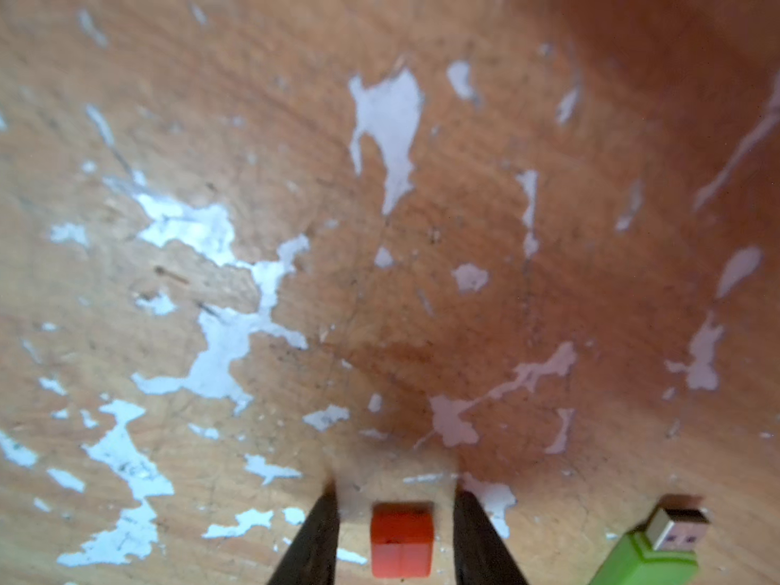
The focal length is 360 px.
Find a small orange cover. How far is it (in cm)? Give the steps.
Position in the image: (403, 521)
Edges: (402, 502), (402, 577)
Span in pixels = 577 - 502 = 75 px
Physical span ≈ 2.0 cm
Depth = focal length × physical span / span in pixels = 360 × 2.0 / 75 = 9.6 cm
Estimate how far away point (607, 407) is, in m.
0.084
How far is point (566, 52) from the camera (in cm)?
5.2
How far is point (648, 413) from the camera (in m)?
0.085
